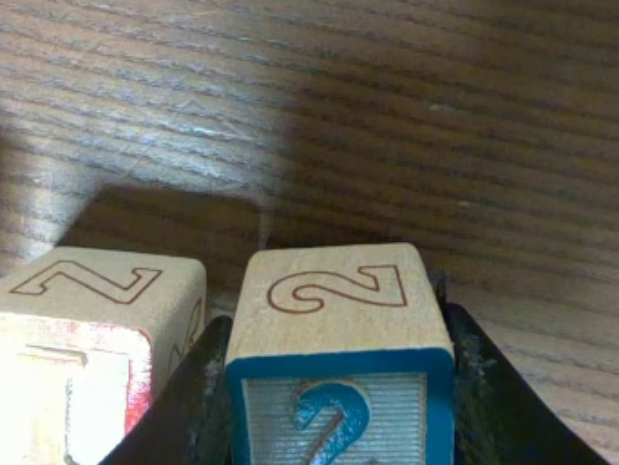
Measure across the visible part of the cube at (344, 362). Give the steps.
Actual span ≈ 2.9 cm
Opposite edges: (227, 362), (453, 362)
Span in pixels = 453 − 227 = 226 px
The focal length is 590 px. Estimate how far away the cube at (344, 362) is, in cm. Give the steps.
Distance = focal length × actual span / span in pixels = 590 × 2.9 / 226 = 7.6 cm
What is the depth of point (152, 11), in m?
0.103
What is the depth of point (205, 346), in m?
0.080
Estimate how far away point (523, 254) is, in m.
0.106
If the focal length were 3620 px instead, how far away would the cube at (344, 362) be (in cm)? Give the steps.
Distance = focal length × actual span / span in pixels = 3620 × 2.9 / 226 = 46.5 cm
